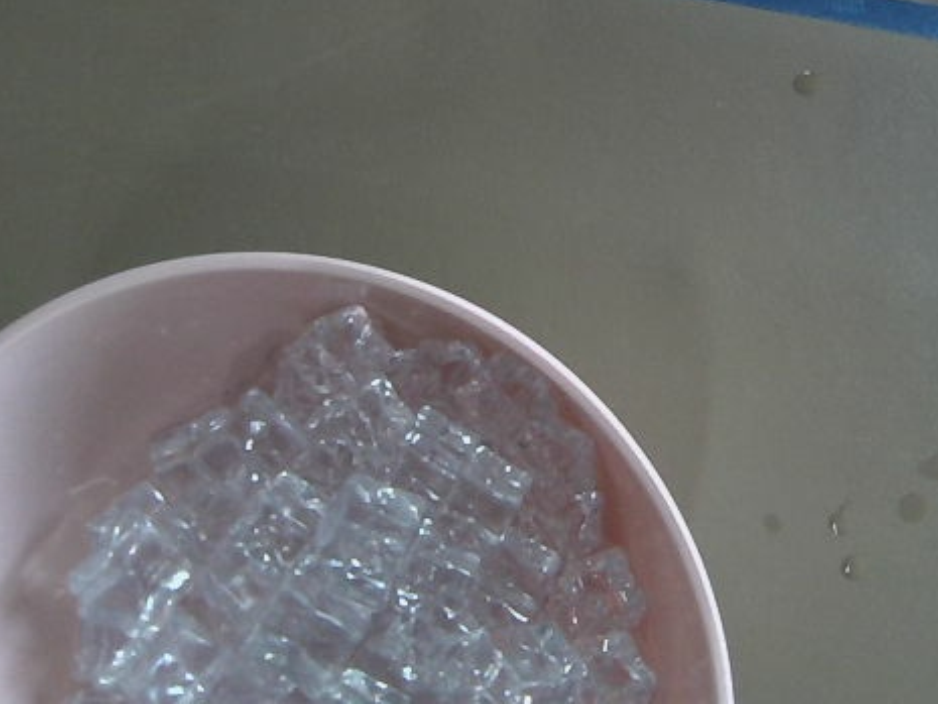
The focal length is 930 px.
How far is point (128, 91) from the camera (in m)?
0.297
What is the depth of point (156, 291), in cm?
20.8
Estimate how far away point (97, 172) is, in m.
0.298
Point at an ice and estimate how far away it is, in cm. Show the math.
Location: (376, 531)
Edge pixels: (111, 505), (602, 505)
Span in pixels = 602 - 111 = 491 px
True span: about 13.7 cm
Depth = focal length * true span / span in pixels = 930 * 13.7 / 491 = 25.9 cm
